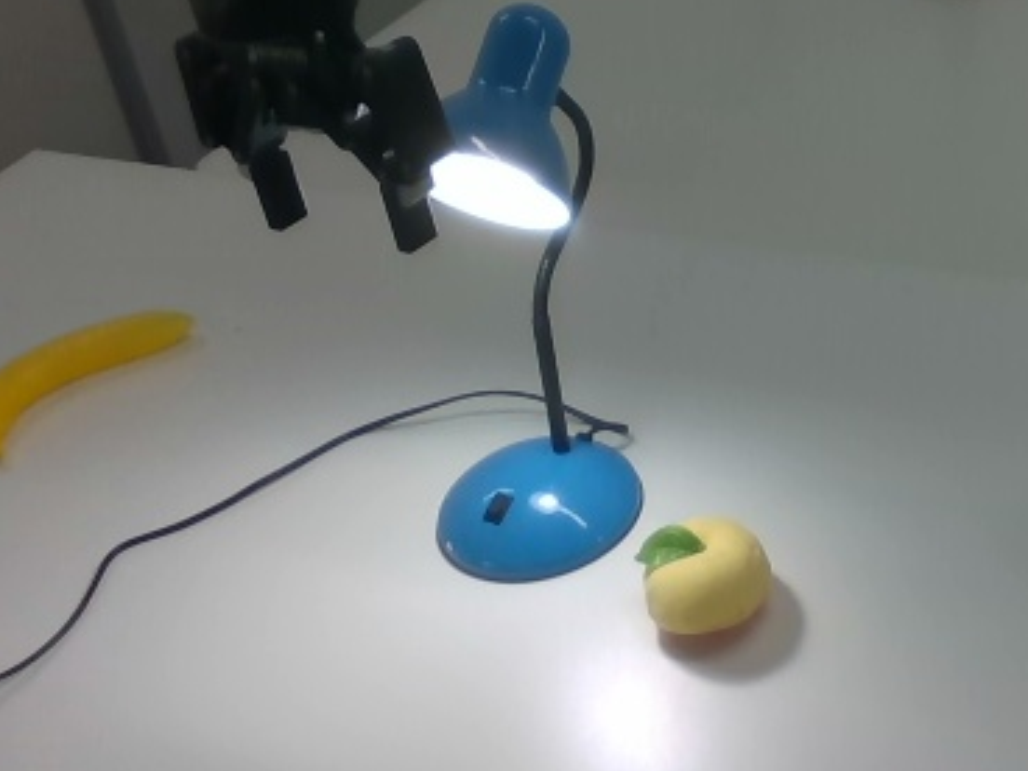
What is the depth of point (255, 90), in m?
0.80
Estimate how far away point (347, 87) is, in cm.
78.3
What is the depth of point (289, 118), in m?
0.81
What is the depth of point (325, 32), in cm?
77.0
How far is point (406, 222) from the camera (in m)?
0.81
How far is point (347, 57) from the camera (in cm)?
77.6
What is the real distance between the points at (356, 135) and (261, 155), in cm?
8.9
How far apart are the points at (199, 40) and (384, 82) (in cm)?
12.9
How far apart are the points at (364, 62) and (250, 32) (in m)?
0.05
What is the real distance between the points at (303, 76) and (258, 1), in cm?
4.6
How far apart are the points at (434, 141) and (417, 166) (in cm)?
1.8
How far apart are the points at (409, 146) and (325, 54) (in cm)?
5.7
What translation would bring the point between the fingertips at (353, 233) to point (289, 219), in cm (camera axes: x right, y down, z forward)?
-3.8, -0.8, 2.1
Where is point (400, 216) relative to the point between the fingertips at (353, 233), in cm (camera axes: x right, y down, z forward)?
3.3, -0.6, -4.2
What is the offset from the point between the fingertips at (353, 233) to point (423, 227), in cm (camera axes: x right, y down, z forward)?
4.3, -0.1, -3.8
